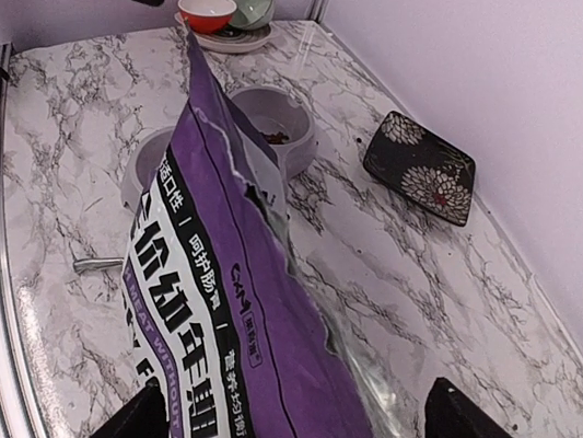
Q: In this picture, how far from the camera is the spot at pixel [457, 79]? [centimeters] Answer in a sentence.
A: Looking through the camera, the spot at pixel [457, 79] is about 62.4cm away.
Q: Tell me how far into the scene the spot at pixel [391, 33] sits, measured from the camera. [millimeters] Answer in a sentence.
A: The camera sees the spot at pixel [391, 33] at a depth of 722mm.
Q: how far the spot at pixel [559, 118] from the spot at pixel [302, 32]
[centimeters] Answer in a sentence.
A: Between the spot at pixel [559, 118] and the spot at pixel [302, 32], the distance is 58.6cm.
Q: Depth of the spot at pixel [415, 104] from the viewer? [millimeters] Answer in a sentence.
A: The z-distance from the camera to the spot at pixel [415, 104] is 729mm.
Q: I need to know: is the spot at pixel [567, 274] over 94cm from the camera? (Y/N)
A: N
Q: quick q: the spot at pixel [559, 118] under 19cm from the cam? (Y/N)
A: N
